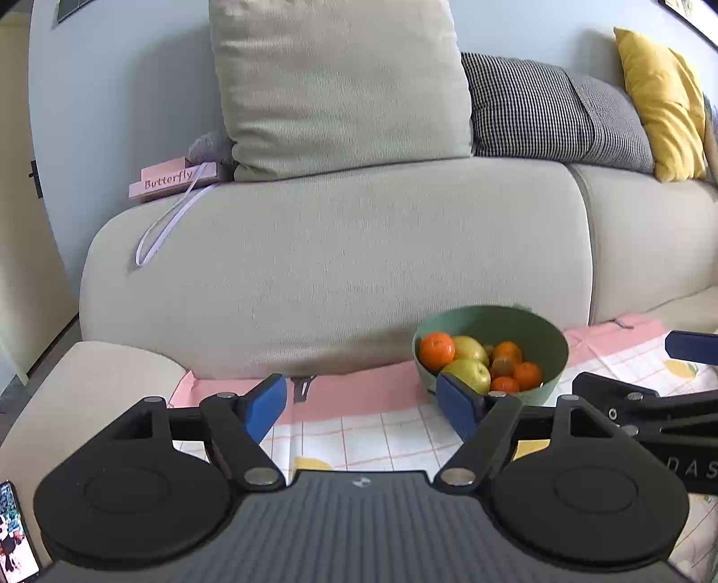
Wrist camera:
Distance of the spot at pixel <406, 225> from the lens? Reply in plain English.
Approximately 47.9 cm.

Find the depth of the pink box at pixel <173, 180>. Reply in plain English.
50.6 cm.

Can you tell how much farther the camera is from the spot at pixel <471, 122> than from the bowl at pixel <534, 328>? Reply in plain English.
About 11.6 cm.

